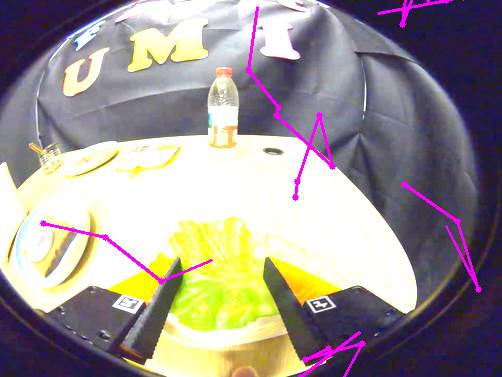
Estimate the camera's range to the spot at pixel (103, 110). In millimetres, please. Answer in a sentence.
Its depth is about 456 mm.
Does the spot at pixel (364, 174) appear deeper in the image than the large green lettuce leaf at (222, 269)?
yes
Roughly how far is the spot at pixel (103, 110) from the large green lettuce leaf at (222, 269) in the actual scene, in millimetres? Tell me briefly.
~881 mm
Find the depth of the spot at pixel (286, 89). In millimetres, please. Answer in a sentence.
It's about 571 mm away.
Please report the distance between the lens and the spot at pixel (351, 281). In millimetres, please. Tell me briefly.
Depth: 127 mm.
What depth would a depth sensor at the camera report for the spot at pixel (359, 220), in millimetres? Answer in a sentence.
It's about 220 mm away.
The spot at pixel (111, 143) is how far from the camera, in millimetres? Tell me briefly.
About 406 mm.
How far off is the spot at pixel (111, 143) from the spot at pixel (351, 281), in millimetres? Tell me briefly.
About 707 mm apart.
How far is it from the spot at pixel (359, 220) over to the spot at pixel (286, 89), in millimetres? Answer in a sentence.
They're about 631 mm apart.
